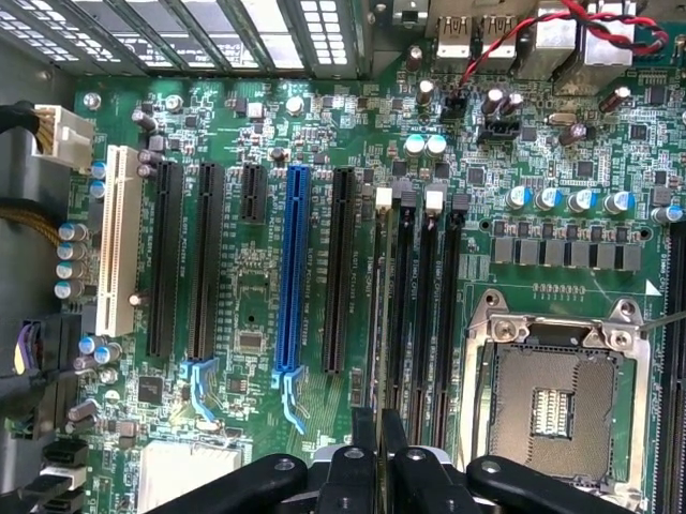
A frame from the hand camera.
Tell me how far into the scene the spot at pixel column 615, row 422 sits, measured from the camera. -> 17.9 centimeters
13 centimeters — is the spot at pixel column 232, row 322 closer than that to the camera? True or false? -> false
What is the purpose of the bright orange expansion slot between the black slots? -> That slot is blue, not orange.
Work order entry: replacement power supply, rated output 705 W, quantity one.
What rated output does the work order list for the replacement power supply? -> 705 W
Looking at this photo, what's the depth of the metal-framed processor socket @ column 552, row 403? -> 18.1 centimeters
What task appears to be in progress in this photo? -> Apparently handling a memory module at its slots.
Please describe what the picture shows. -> The picture shows a green computer motherboard inside a metal case, with expansion slots, memory slots and an empty metal-framed processor socket, while a black gripper reaches in from the bottom edge.
How far does the camera sit from the spot at pixel column 409, row 416? -> 18.7 centimeters
